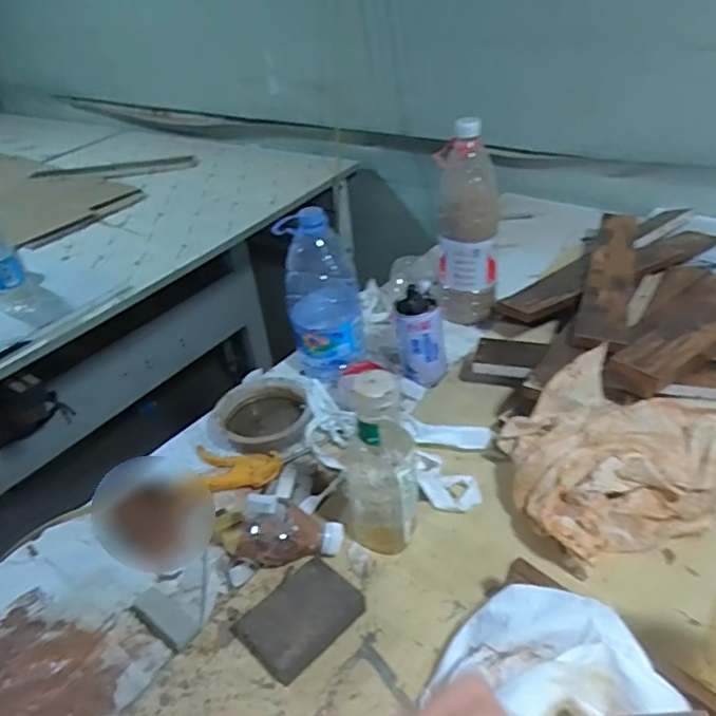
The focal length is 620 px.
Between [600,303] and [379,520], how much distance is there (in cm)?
43.9

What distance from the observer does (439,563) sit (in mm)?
642

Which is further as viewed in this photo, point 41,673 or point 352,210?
point 352,210

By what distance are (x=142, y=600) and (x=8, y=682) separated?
0.457ft

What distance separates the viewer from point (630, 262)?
95.1 cm

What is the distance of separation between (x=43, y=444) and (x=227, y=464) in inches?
44.44

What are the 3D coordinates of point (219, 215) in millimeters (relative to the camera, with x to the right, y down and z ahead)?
(-332, -339, 1472)

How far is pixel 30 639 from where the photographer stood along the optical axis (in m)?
0.647

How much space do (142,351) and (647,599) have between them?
1.546 m

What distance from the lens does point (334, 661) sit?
567 millimetres

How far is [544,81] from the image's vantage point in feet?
4.429

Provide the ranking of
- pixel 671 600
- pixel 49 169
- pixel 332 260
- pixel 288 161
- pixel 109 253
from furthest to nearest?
pixel 49 169 → pixel 288 161 → pixel 109 253 → pixel 332 260 → pixel 671 600

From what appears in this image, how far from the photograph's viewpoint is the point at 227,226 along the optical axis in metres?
1.397

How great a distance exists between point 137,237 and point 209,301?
0.494 m

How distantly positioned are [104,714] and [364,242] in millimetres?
1356

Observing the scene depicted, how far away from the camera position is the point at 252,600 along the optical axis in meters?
0.626

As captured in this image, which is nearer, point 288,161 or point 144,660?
point 144,660

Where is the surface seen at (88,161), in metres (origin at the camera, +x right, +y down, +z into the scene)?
(-0.864, -0.630, 1.974)

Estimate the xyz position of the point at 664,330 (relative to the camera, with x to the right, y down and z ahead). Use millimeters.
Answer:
(389, -36, 782)

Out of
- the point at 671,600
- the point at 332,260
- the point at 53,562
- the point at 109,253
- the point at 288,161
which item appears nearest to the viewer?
the point at 671,600

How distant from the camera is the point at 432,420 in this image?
0.826 meters

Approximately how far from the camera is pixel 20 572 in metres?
0.720
